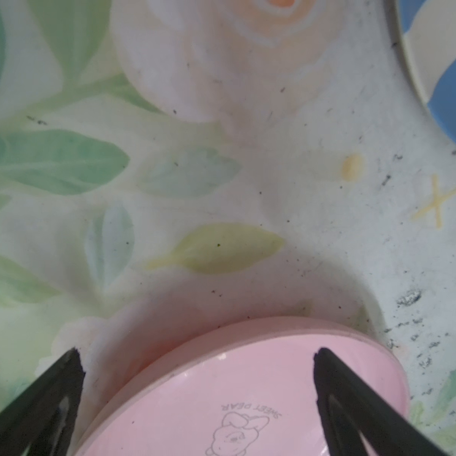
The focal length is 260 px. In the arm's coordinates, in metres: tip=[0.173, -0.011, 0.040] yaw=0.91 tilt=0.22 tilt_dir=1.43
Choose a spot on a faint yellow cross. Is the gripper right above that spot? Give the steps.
Faint yellow cross: pixel (435, 205)
Where the gripper would land: (188, 307)
Error right in the picture ≈ 0.138 m
Error up in the picture ≈ 0.039 m
Picture right, in the arm's axes = (cos(yaw), sin(yaw)) = (cos(0.91), sin(0.91)) = (0.614, 0.790)
Picture up, in the arm's axes = (-sin(yaw), cos(yaw)) = (-0.790, 0.614)
Move = error right · picture right + error up · picture up = 0.138 · (0.614, 0.790) + 0.039 · (-0.790, 0.614) = (0.054, 0.133) m
New position = tip + move = (0.173, -0.011) + (0.054, 0.133) = (0.227, 0.122) m
Distance to move = √(0.054² + 0.133²) = 0.144 m
Lined up (within 0.02 m)? 0.144 ≥ 0.02, so no
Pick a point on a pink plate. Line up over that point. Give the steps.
Pink plate: pixel (225, 398)
Where the gripper would land: (188, 307)
Error right in the picture ≈ 0.020 m
Error up in the picture ≈ -0.062 m
Picture right, in the arm's axes = (cos(yaw), sin(yaw)) = (cos(0.91), sin(0.91)) = (0.614, 0.790)
Picture up, in the arm's axes = (-sin(yaw), cos(yaw)) = (-0.790, 0.614)
Move = error right · picture right + error up · picture up = 0.020 · (0.614, 0.790) + (-0.062) · (-0.790, 0.614) = (0.061, -0.022) m
New position = tip + move = (0.173, -0.011) + (0.061, -0.022) = (0.234, -0.033) m
Distance to move = √(0.061² + (-0.022)²) = 0.065 m
Already lined up (within 0.02 m)? 0.065 ≥ 0.02, so no
